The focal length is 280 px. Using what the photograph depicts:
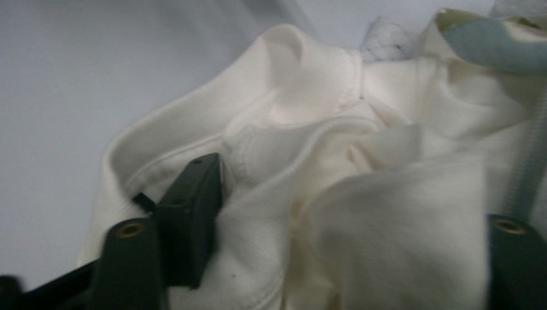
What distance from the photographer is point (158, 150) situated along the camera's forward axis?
0.309ft

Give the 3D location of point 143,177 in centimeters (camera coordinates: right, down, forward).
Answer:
(-4.3, 0.8, 9.3)

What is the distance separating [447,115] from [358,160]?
0.044 m

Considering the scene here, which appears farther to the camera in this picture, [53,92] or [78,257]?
[53,92]

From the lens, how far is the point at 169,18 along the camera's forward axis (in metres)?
0.127

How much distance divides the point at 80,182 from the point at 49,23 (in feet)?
0.233

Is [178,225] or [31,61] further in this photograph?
[31,61]

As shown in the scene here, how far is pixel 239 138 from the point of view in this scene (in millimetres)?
98

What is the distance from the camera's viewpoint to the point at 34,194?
99 mm

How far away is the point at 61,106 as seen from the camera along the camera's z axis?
109 mm

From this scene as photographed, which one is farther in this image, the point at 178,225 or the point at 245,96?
the point at 245,96

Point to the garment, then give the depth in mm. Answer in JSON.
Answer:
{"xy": [289, 97], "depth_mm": 105}

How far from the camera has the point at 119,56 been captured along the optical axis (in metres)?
0.118

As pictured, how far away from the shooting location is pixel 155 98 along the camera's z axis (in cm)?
11.1

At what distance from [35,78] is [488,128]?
0.177m

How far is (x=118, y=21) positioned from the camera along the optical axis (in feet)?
0.401

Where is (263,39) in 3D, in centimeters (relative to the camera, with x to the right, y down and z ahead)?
(-0.4, -4.4, 10.8)

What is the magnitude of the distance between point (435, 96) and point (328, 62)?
4.8 centimetres
